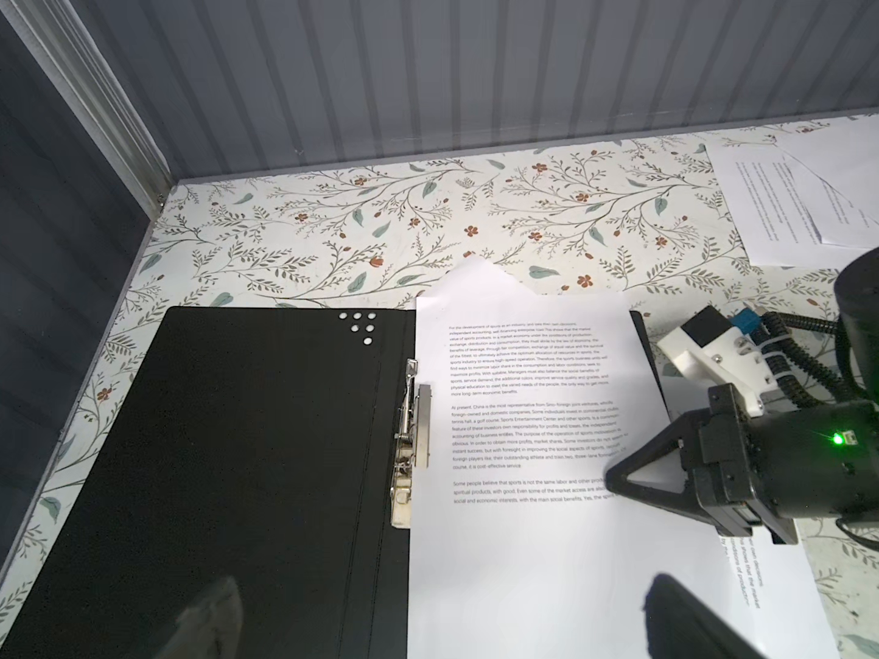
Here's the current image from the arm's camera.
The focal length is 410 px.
Q: What's the spacing between the jaw tips and the open black-lined folder @ (236,474) (centimeters)? Just the number.
A: 29.9
